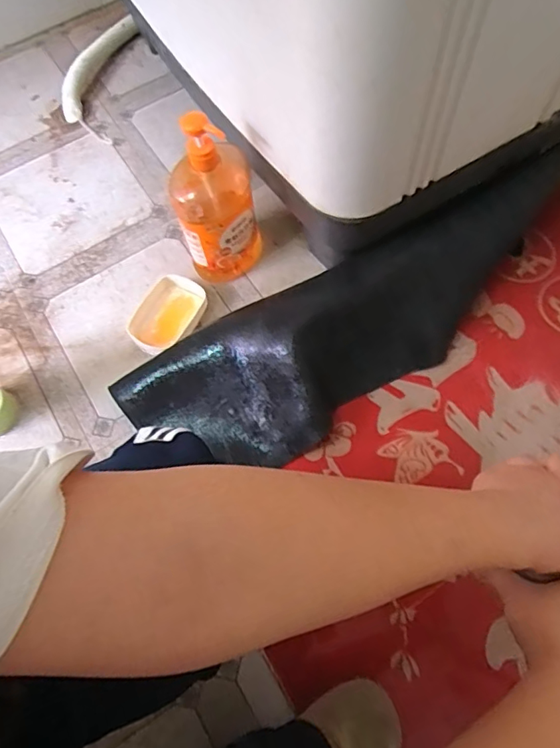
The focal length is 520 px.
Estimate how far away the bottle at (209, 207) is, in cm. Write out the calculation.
Edges: (196, 110), (226, 281)
Real size ≈ 24.4 cm
Size in pixels = √((226 − 196)² + (281 − 110)²) = 174 px
Distance = focal length × real size / size in pixels = 520 × 24.4 / 174 = 72.9 cm
